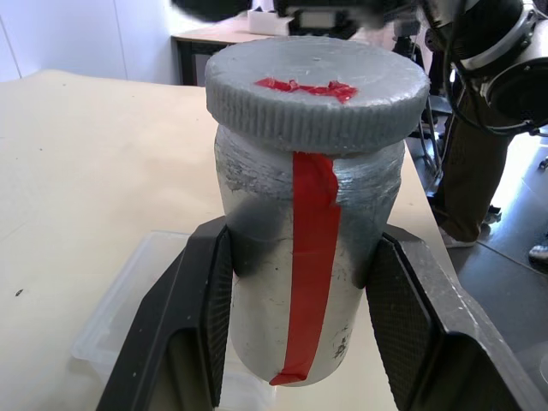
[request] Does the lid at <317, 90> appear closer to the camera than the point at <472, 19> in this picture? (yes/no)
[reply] yes
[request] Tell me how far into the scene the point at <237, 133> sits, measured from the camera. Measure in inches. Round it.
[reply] Roughly 3 in.
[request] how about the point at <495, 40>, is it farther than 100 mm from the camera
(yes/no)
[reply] yes
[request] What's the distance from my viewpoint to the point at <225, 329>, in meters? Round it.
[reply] Estimated at 0.08 m.
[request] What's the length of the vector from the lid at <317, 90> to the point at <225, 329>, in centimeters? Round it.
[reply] Just about 6 cm.
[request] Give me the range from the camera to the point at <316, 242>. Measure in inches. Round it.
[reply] About 3 in.
